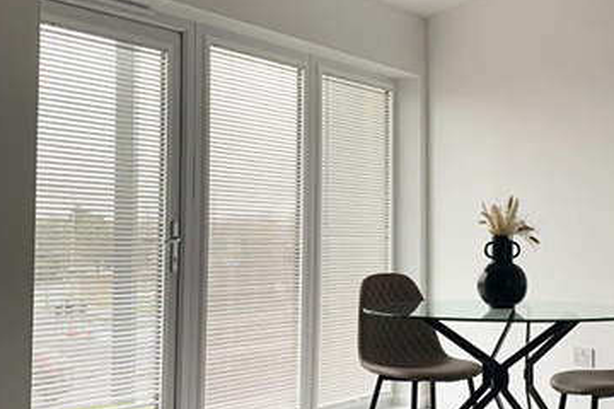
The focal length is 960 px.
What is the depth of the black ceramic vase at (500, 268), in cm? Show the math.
Endpoints: (501, 235), (501, 309)
Real span ≈ 31.6 cm
Span in pixels = 309 − 235 = 74 px
Distance = focal length × real span / span in pixels = 960 × 31.6 / 74 = 409.9 cm
